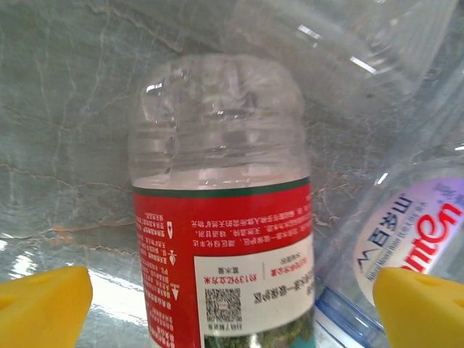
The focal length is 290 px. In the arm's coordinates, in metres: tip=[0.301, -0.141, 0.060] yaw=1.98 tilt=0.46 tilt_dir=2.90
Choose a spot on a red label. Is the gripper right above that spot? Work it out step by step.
Red label: pixel (225, 246)
Where the gripper would land: (232, 280)
Offset right in the picture ≈ -0.004 m
Offset up in the picture ≈ 0.016 m
Picture right, in the arm's axes = (cos(yaw), sin(yaw)) = (cos(1.98), sin(1.98)) = (-0.398, 0.917)
Picture up, in the arm's axes = (-sin(yaw), cos(yaw)) = (-0.917, -0.398)
Move = offset right × picture right + offset up × picture up = -0.004 × (-0.398, 0.917) + 0.016 × (-0.917, -0.398) = (-0.013, -0.010) m
Goal = tip + move = (0.301, -0.141) + (-0.013, -0.010) = (0.288, -0.151) m
Distance to move = √((-0.013)² + (-0.010)²) = 0.016 m
Lined up (within 0.02 m)? 0.016 < 0.02, so yes
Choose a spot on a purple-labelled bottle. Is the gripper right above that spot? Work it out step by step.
Purple-labelled bottle: pixel (424, 225)
Where the gripper would land: (232, 280)
Offset right in the picture ≈ 0.080 m
Offset up in the picture ≈ 0.012 m
Picture right, in the arm's axes = (cos(yaw), sin(yaw)) = (cos(1.98), sin(1.98)) = (-0.398, 0.917)
Picture up, in the arm's axes = (-sin(yaw), cos(yaw)) = (-0.917, -0.398)
Move = offset right × picture right + offset up × picture up = 0.080 × (-0.398, 0.917) + 0.012 × (-0.917, -0.398) = (-0.043, 0.069) m
Goal = tip + move = (0.301, -0.141) + (-0.043, 0.069) = (0.258, -0.072) m
Distance to move = √((-0.043)² + 0.069²) = 0.081 m
Lined up (within 0.02 m)? 0.081 ≥ 0.02, so no
